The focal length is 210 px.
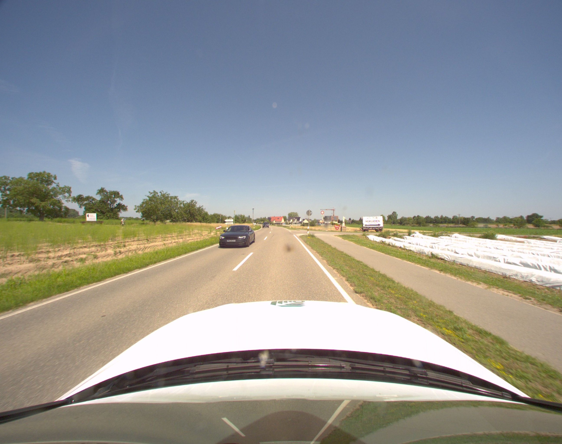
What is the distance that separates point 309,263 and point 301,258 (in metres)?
1.13

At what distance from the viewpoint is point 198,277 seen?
593 cm

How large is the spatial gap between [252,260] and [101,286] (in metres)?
4.54

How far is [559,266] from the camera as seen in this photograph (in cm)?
846

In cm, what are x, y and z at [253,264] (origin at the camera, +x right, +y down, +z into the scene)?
(-115, 158, 771)

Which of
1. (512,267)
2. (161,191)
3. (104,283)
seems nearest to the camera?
(104,283)

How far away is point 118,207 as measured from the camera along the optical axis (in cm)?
7880

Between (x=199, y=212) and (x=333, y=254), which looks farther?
(x=199, y=212)

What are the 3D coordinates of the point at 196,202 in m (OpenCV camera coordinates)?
(-27.35, -5.51, 64.88)

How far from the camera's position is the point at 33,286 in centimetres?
491

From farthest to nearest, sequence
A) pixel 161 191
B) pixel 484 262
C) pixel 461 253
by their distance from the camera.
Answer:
pixel 161 191, pixel 461 253, pixel 484 262

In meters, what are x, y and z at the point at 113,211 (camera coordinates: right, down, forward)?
(-63.03, -3.37, 77.44)

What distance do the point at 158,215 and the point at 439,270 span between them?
185ft

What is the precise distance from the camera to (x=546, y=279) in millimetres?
7268

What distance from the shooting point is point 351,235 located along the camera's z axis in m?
25.7

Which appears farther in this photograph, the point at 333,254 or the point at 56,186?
the point at 56,186

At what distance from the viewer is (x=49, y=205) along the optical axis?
5780 cm

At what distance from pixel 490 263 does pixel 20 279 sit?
17.0 metres

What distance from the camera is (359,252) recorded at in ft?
40.1

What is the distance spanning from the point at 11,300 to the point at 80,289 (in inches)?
41.6

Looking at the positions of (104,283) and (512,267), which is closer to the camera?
(104,283)

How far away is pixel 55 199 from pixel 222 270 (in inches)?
3084

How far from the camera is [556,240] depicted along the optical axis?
20.0m
